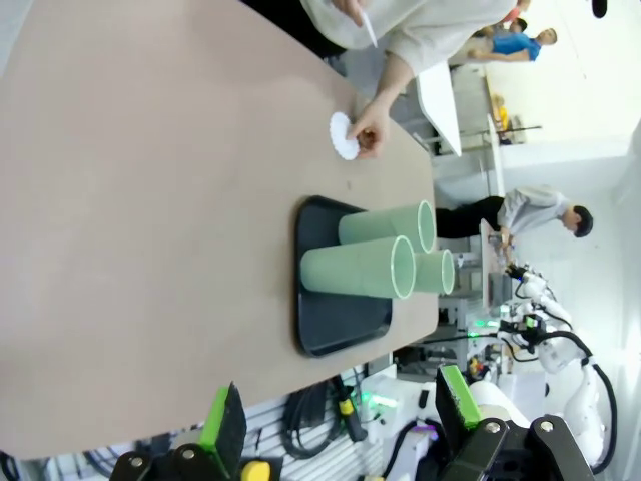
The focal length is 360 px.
The depth of the spot at 476,373 exceeds that of the black tray @ 336,326 by 5 feet.
The range from the camera to the spot at 548,157 is 11 feet.
Depth-wise, of the spot at 255,137 and the table @ 150,199, the nearer is the table @ 150,199.
The distance between the lens and the spot at 568,378 is 13 feet.
The range from the camera to the spot at 613,228 is 13 feet.
